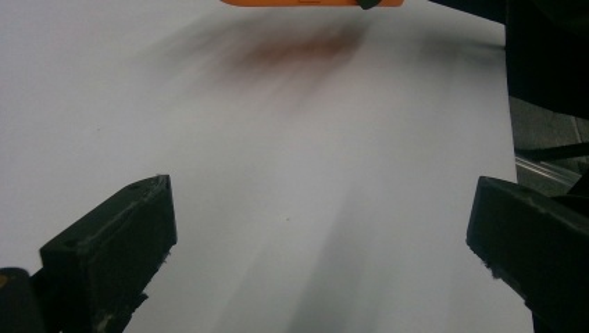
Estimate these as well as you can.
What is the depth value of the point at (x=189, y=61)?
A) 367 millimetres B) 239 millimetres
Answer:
B
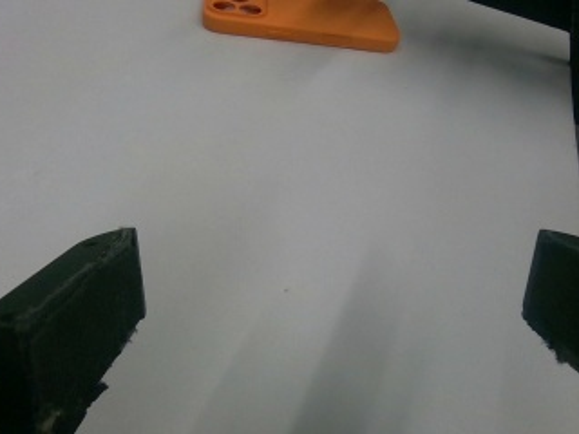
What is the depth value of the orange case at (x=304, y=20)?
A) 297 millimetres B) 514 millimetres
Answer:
A
